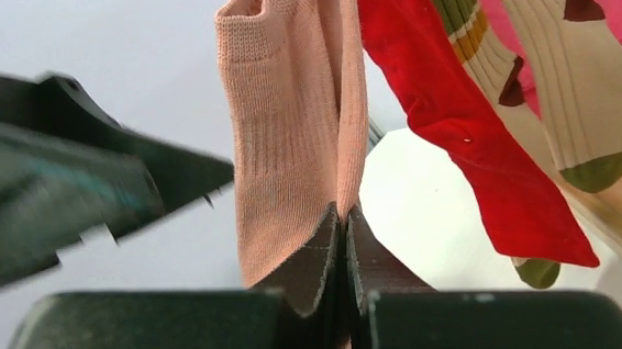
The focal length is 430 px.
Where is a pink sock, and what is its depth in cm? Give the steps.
Pixel: (291, 109)
Edges: (224, 88), (364, 73)
Apparent size = √((364 − 224)² + (88 − 73)²) = 141 px
Actual size ≈ 4.3 cm
Depth = focal length × actual size / apparent size = 430 × 4.3 / 141 = 13.1 cm
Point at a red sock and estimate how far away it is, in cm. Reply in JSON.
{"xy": [462, 142], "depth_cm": 23.0}
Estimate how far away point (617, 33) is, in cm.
46.9
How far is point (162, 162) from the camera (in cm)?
22.8
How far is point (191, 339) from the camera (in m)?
0.03
